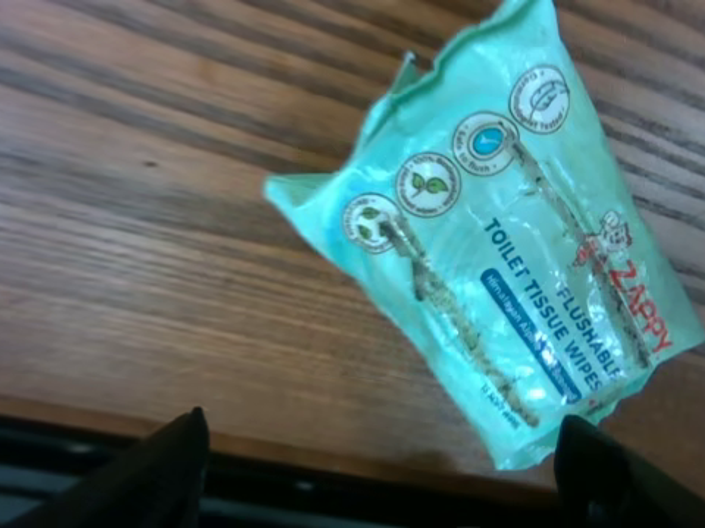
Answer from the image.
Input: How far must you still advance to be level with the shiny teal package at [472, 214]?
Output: About 3.2 cm along the axis.
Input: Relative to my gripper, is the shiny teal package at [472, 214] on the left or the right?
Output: Right for the shiny teal package at [472, 214].
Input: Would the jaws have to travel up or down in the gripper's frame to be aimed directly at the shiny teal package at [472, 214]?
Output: Move up.
